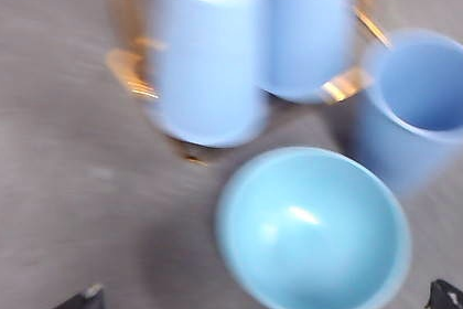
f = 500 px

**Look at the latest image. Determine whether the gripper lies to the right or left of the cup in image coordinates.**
left

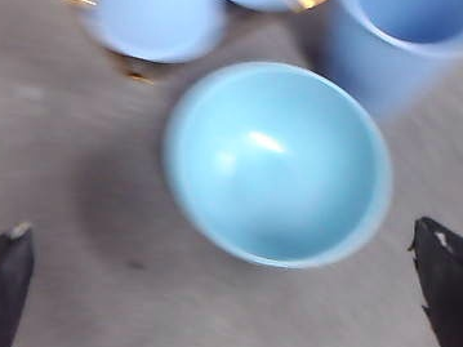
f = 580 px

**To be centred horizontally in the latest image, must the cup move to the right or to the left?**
left

